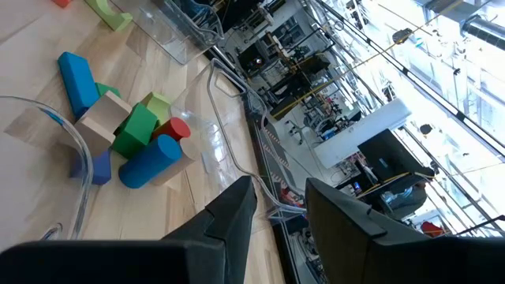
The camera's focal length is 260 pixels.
In distance from the camera, the pale unpainted wooden block located at (109, 111) compared with the light green block located at (118, 20) is closer.
The light green block located at (118, 20) is the target; the vertical direction the red cylinder needs to travel in the image is up.
For it to be horizontally centred in the picture, the light green block located at (118, 20) would have to travel to the right.
Along the image's vertical axis, the light green block located at (118, 20) is displaced from the pale unpainted wooden block located at (109, 111) in this direction: up.
The red cylinder is out of line with the gripper, and to fix that it must be moved in the image to the right.
The pale unpainted wooden block located at (109, 111) is, relative to the gripper in this image, on the left.
